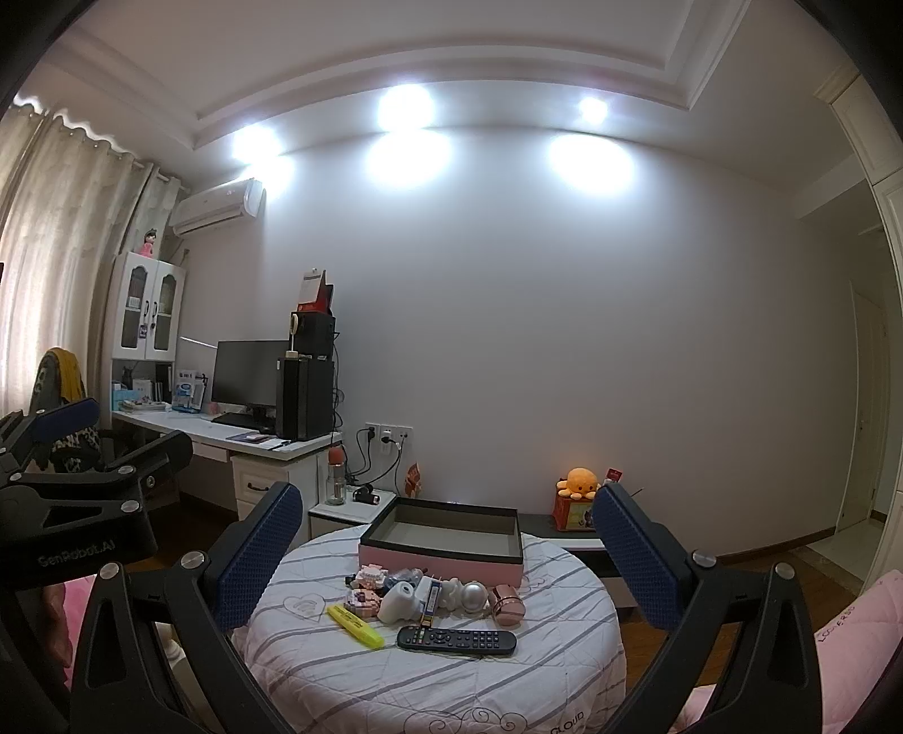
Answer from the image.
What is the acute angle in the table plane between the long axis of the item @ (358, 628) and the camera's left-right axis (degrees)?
36°.
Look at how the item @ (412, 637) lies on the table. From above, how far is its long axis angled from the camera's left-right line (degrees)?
3°.
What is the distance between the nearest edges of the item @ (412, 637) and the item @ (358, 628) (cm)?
2.2 centimeters.
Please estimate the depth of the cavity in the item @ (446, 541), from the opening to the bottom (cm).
5.1 centimeters.
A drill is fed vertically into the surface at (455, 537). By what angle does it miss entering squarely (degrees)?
2°.
